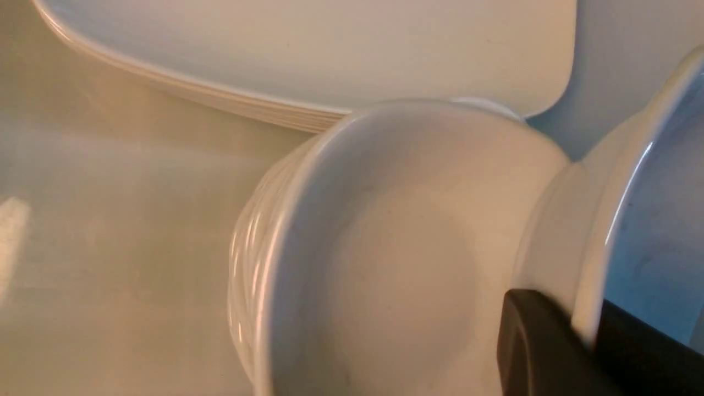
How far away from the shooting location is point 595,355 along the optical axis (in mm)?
92

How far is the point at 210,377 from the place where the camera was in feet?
0.836

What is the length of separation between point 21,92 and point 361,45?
0.516 feet

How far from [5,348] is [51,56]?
5.36 inches

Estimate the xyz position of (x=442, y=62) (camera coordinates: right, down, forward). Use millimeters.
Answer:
(41, -66, 230)

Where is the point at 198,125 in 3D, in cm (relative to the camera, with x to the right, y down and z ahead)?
(-7.9, -4.0, 25.4)

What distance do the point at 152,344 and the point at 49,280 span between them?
5.5cm

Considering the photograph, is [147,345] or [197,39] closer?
[197,39]

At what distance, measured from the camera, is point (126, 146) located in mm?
243

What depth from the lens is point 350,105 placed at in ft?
0.715

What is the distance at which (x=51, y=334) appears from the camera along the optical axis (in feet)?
0.761

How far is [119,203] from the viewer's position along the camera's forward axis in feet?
0.793

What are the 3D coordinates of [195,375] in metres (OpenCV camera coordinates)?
(-0.080, 0.087, 0.252)

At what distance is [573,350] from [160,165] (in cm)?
21.3

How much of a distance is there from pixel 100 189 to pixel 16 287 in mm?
57

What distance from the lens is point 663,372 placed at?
85 millimetres

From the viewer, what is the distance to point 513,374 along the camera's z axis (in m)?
0.106

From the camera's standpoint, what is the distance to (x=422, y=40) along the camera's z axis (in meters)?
0.228

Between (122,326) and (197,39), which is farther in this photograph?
(122,326)
